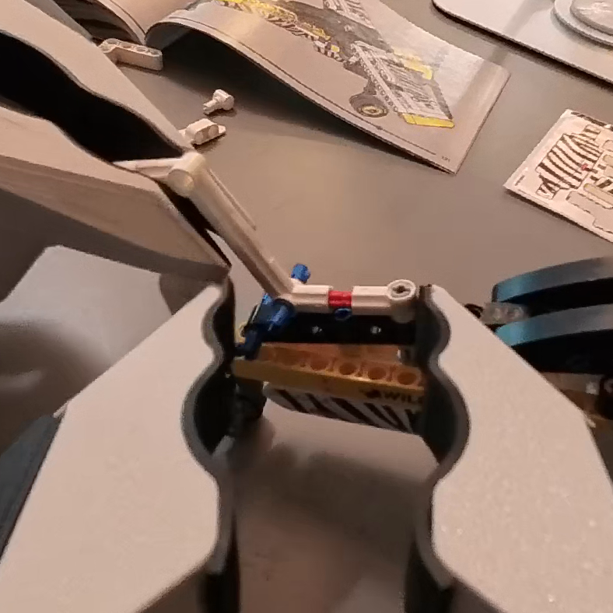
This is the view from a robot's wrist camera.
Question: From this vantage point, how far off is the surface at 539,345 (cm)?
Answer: 13.1 cm.

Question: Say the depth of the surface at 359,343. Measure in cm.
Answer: 15.6 cm.

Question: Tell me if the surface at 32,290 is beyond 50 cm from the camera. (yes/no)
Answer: No.

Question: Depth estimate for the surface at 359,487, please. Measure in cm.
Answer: 19.0 cm.

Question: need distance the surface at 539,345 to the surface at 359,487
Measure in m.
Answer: 0.083 m.

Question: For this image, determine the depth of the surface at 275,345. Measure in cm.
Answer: 16.4 cm.

